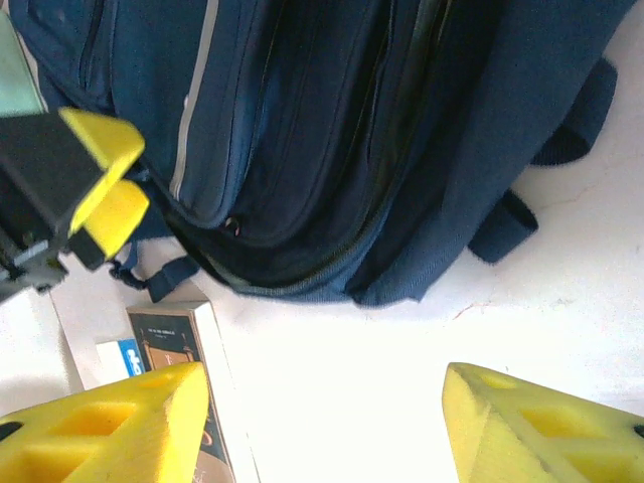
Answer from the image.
**What's the spatial distance between the spot at [39, 382] and the spot at [361, 256], in inches?**
The distance is about 27.1 in.

**Quick one: depth of the spot at [110, 99], in inches?**
Depth: 10.9 in.

**What's the depth of the spot at [546, 88] in this frame, in inches?**
That's 4.9 in.

**Is it more than 3.1 in from the camera to the spot at [361, 256]?**
yes

**I need to know which is nearer the camera, the spot at [216, 167] or the spot at [339, 351].**
The spot at [216, 167] is nearer.

**The spot at [39, 382] — depth, in inches?**
About 24.7 in from the camera.

**The spot at [515, 150] is less than 10 in from camera, true?**
yes

